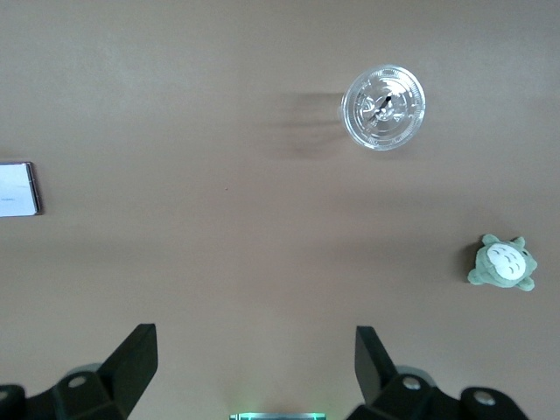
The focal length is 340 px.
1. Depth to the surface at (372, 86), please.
That's 16 in.
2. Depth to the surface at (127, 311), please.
That's 24 in.
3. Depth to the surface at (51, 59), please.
That's 20 in.
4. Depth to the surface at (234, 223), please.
That's 23 in.
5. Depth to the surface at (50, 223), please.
That's 22 in.
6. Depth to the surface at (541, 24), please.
That's 20 in.
